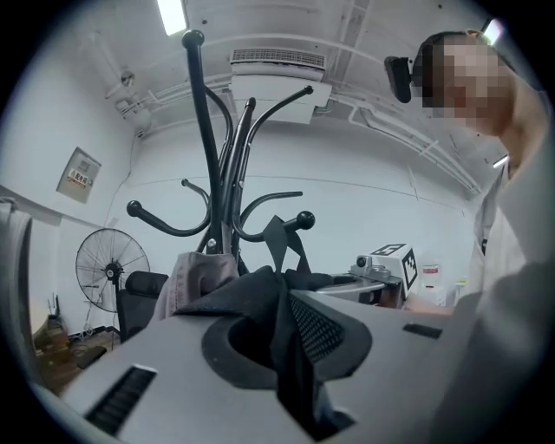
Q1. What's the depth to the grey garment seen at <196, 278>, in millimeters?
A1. It's about 105mm away.

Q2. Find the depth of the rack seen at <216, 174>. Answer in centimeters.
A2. Around 15.7cm.

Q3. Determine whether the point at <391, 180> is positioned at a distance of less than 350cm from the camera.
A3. Yes.

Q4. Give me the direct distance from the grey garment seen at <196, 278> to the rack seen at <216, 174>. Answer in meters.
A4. Around 0.127m, point to point.

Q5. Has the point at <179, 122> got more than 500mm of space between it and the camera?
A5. Yes.

